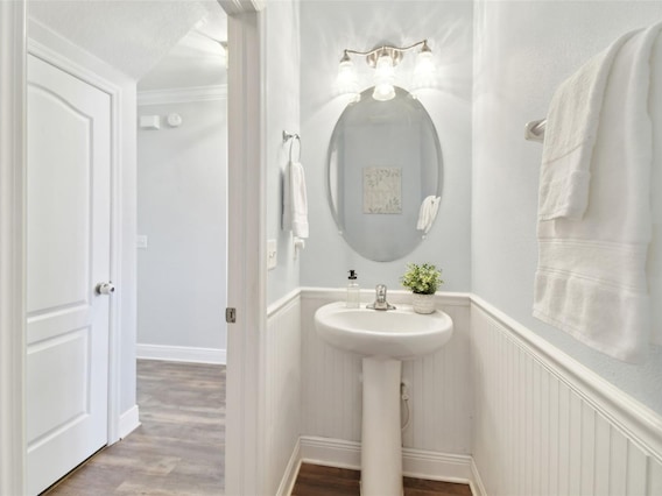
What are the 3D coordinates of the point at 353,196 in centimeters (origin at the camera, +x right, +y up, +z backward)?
(13, 28, -180)

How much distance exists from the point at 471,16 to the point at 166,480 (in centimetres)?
279

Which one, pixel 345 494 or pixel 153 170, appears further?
pixel 153 170

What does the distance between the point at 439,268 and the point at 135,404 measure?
2111mm

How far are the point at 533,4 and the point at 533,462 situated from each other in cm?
138

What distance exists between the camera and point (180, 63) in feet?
8.52

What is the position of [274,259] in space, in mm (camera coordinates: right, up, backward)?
(-232, -47, -1369)

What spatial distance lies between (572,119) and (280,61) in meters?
1.25

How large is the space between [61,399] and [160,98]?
2.61 meters

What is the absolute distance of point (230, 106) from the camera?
46.2 inches

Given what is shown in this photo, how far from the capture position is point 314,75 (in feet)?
5.90

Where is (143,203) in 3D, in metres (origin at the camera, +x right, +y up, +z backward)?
(-1.78, 0.43, -3.19)

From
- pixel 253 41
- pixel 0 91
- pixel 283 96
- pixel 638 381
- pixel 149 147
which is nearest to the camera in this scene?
pixel 0 91

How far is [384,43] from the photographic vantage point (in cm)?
175

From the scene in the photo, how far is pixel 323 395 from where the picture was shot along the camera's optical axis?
177cm

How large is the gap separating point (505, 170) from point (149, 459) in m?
2.24

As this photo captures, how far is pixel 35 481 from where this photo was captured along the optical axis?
150 centimetres

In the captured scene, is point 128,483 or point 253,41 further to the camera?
point 128,483

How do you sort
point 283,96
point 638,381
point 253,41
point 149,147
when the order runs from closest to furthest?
1. point 638,381
2. point 253,41
3. point 283,96
4. point 149,147

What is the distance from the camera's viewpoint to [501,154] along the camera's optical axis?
1243 mm

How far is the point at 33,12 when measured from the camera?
141 centimetres

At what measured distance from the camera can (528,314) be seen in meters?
0.99
